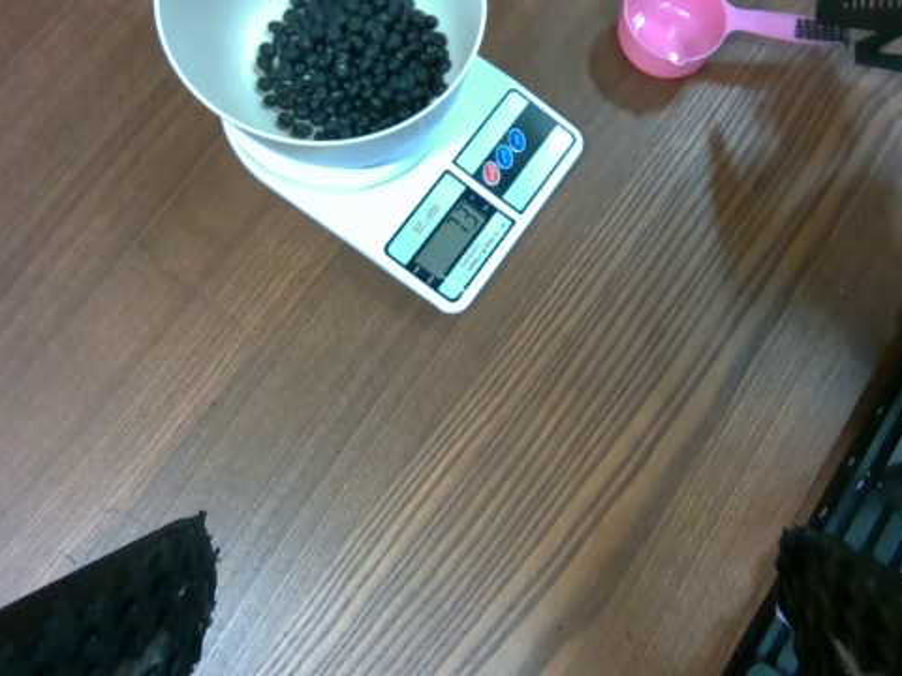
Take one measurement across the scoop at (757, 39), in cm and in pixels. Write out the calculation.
Actual span ~ 16.0 cm
Endpoints: (619, 39), (846, 39)
Span in the image = 846 - 619 = 227 px
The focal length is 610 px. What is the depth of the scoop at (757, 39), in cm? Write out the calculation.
Distance from the camera = focal length * actual span / span in the image = 610 * 16.0 / 227 = 43.0 cm
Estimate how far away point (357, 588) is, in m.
0.360
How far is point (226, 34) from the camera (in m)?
0.350
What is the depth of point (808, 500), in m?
0.396
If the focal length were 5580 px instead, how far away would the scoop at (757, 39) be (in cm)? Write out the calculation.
Distance from the camera = focal length * actual span / span in the image = 5580 * 16.0 / 227 = 393.3 cm
